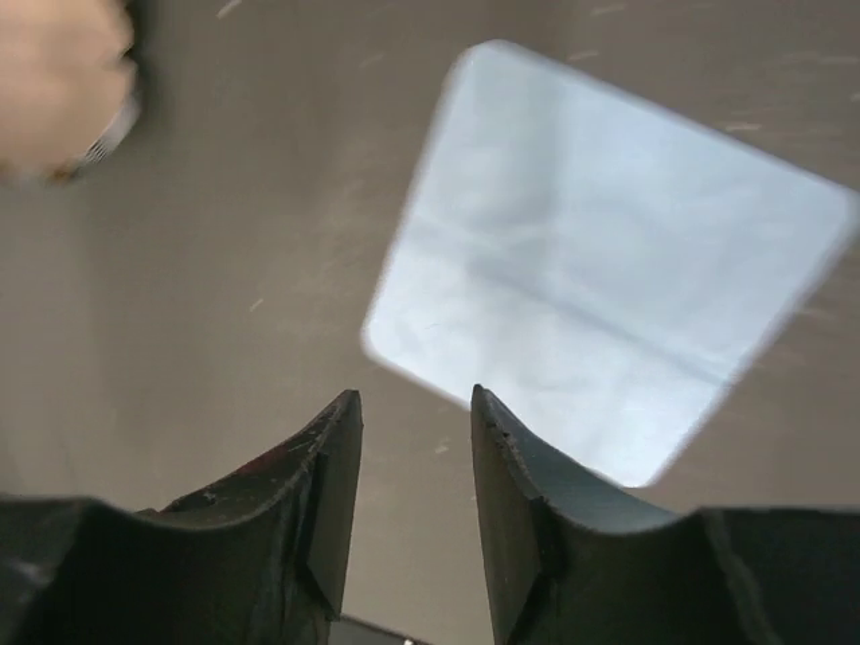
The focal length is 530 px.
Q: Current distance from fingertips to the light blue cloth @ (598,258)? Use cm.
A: 9.3 cm
